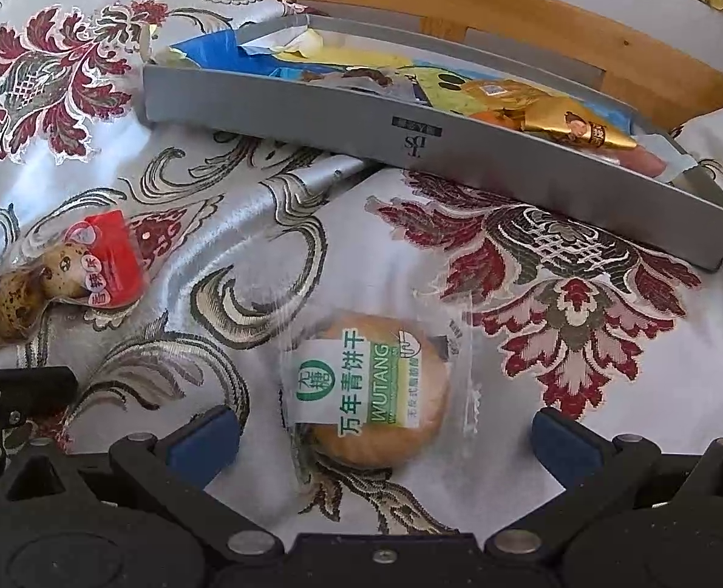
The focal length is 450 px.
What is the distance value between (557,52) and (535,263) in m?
0.313

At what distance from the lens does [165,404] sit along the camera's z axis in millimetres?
142

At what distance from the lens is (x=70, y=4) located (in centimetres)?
25.3

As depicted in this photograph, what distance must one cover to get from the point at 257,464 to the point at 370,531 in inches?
1.72

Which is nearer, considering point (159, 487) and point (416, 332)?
point (159, 487)

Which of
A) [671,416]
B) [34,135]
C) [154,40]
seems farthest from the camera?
[154,40]

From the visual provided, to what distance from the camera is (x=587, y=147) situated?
198 mm

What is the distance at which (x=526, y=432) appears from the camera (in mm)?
142

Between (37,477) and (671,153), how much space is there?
12.07 inches

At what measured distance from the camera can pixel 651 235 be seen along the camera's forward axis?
0.196 m

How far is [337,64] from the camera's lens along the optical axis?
366 millimetres

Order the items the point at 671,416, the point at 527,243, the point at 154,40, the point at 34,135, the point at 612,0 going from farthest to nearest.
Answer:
the point at 612,0 > the point at 154,40 > the point at 34,135 > the point at 527,243 > the point at 671,416

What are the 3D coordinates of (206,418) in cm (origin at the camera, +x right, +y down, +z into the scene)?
(-4.1, 3.2, 11.0)

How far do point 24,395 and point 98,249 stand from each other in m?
0.069

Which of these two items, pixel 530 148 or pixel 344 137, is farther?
pixel 344 137

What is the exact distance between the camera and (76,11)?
0.833 ft

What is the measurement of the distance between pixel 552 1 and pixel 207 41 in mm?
314

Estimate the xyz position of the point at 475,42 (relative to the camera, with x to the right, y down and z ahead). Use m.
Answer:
(0.108, -0.245, 0.383)

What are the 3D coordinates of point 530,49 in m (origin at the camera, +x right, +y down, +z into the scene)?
(0.160, -0.237, 0.370)

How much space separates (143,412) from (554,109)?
228 millimetres

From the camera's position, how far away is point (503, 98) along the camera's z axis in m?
0.241

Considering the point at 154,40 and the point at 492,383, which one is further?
the point at 154,40

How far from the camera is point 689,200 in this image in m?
0.178
